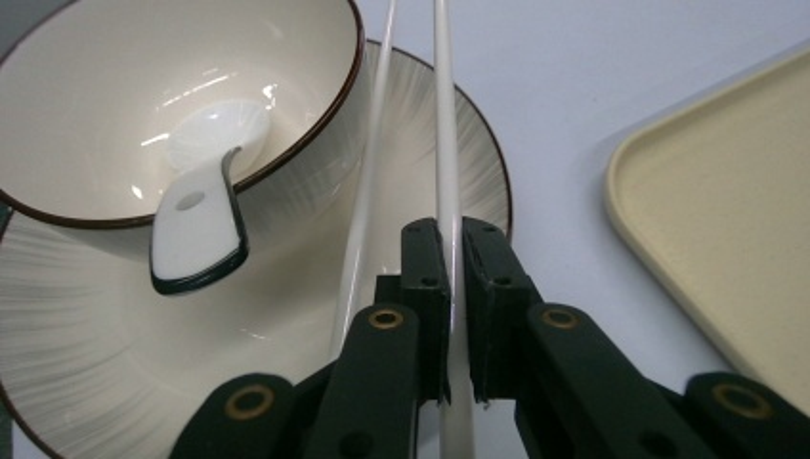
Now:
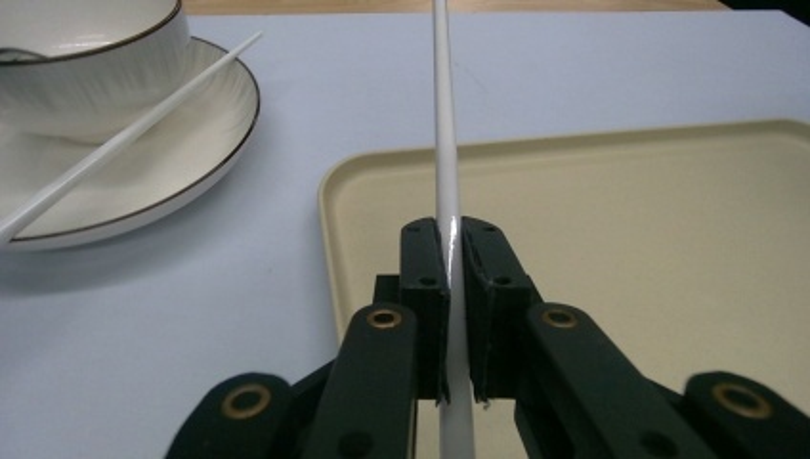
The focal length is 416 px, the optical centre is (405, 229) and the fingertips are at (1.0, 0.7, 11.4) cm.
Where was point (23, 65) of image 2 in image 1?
[257, 182]
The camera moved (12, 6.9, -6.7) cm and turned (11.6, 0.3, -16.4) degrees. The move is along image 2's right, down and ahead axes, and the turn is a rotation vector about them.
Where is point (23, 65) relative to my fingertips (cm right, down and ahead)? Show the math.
Match in image 1: (257, 182)
Lens distortion: small
Corrected for the turn = (257, 182) rotated by (-11.6, -0.3, 16.4) degrees = (264, 226)
Parallax in x = 264 - 23 = 241 px
Pixels from centre = 264 - 405 = -141 px
Depth = (focal length * move right - pixels from centre * move ahead) / parallax = (416 * 12 - (-141) * (-6.7)) / 241 = (4992 - 944.7) / 241 = 4047.3 / 241 = 16.8 cm
Right of the camera = (x - centre x) * depth / focal length = (23 - 405) * 16.8 / 416 = -15.4 cm
Down from the camera = (y - centre y) * depth / focal length = (65 - 229) * 16.8 / 416 = -6.6 cm
Offset = (right, down, depth) - fingertips = (-15.4, -6.6, 16.8) - (1.0, 0.7, 11.4) = (-16.4, -7.3, 5.4) cm
Between the fingers? no
